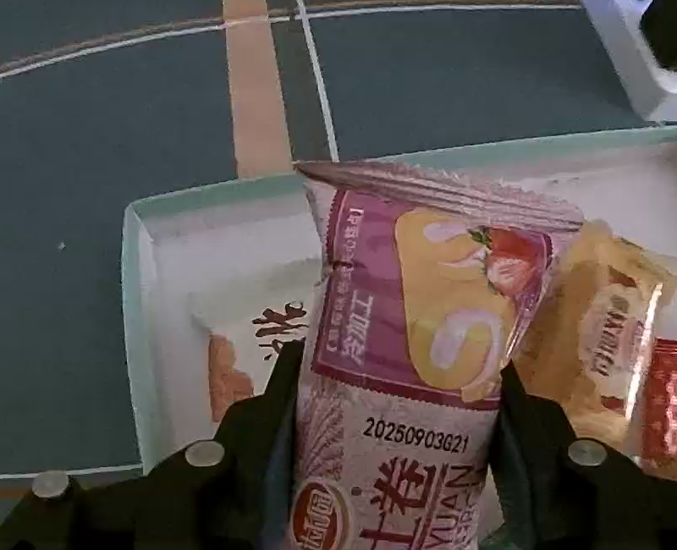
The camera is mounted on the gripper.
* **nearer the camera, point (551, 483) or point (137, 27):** point (551, 483)
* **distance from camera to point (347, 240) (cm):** 10
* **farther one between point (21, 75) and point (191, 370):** point (21, 75)
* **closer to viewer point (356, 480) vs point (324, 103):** point (356, 480)
